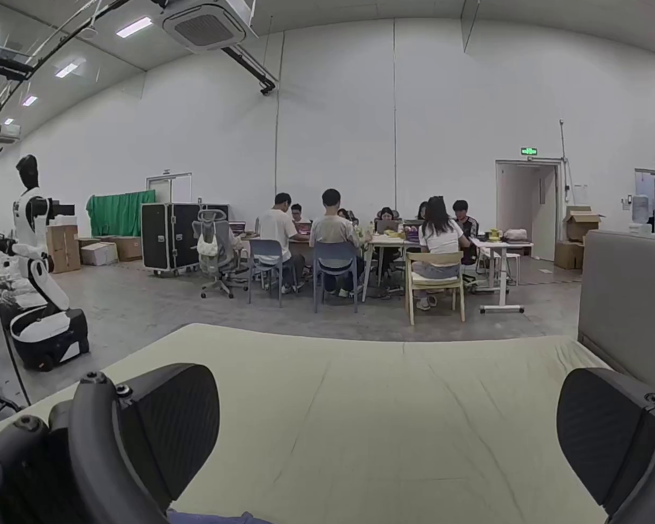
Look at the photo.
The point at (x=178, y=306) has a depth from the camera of 12 feet.
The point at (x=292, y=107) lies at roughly 20 feet from the camera.
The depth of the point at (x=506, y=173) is 18 feet.
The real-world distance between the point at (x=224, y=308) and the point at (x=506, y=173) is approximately 20 feet.
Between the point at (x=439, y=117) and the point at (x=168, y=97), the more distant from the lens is the point at (x=168, y=97).
